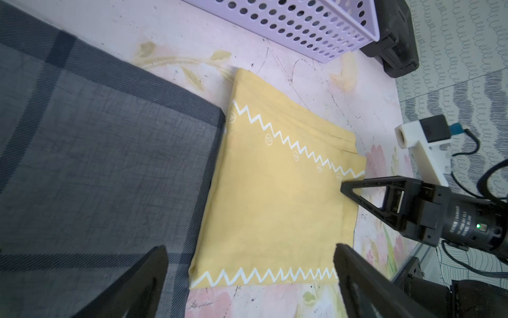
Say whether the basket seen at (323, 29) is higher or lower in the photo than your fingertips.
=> higher
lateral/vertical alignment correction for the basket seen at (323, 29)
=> 9.4 cm right, then 12.0 cm up
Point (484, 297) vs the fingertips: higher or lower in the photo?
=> lower
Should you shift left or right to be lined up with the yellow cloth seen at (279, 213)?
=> right
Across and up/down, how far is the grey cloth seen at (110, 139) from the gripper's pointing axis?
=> 9.8 cm left, then 4.1 cm up
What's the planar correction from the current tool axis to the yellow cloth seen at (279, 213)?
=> 3.1 cm right, then 5.6 cm down
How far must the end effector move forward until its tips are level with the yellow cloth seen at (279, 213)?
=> 8.7 cm
